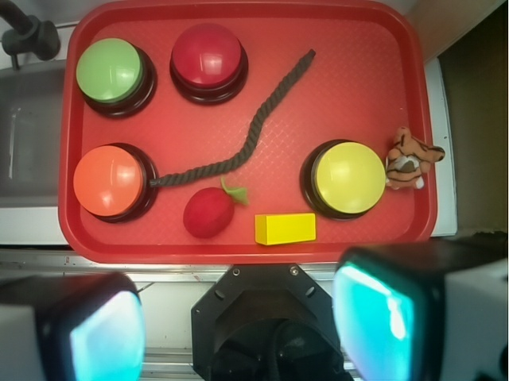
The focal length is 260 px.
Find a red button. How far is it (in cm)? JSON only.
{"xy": [207, 53], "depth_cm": 25.9}
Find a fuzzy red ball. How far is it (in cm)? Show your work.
Location: (209, 213)
Opposite edges: (188, 232), (227, 193)
Size in the image = sqrt((227 - 188)^2 + (232 - 193)^2) = 55 px
True size: about 5.5 cm
Distance from the camera = focal length * true size / size in the image = 260 * 5.5 / 55 = 26.0 cm
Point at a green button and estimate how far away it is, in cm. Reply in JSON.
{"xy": [111, 71], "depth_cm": 26.2}
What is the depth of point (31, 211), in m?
0.293
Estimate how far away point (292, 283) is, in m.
0.273
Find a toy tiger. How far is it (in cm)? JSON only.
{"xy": [409, 160], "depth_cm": 25.9}
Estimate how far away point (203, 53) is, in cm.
25.9
